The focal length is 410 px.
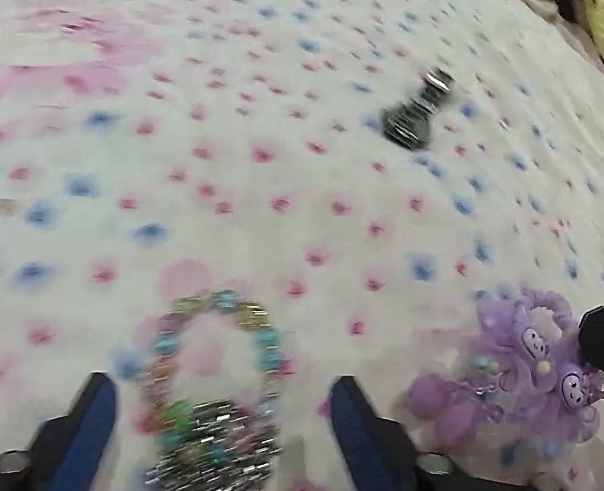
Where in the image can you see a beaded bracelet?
(212, 370)

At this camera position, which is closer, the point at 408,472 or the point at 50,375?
the point at 408,472

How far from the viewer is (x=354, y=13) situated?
0.309 m

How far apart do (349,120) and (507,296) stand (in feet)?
0.430

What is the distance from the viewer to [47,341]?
133mm

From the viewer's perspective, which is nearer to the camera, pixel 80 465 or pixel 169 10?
pixel 80 465

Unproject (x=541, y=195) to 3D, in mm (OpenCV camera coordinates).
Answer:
(159, -35, 238)

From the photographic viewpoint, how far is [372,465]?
3.26 inches

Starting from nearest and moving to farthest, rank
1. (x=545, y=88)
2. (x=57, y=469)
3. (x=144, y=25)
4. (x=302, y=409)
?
1. (x=57, y=469)
2. (x=302, y=409)
3. (x=144, y=25)
4. (x=545, y=88)

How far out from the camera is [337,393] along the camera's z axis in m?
0.110

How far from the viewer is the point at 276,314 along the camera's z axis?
17.0 cm

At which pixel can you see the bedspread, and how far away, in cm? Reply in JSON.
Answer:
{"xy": [309, 69], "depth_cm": 25.8}

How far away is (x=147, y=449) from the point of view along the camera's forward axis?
13.2cm

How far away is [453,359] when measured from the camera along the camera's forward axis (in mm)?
168

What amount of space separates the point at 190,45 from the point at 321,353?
0.217 m

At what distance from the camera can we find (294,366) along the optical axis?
16.2 centimetres

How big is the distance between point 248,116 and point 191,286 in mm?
103

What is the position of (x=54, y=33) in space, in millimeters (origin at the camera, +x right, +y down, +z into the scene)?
(-159, -150, 219)

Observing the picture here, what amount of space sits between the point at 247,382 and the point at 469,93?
26.0cm
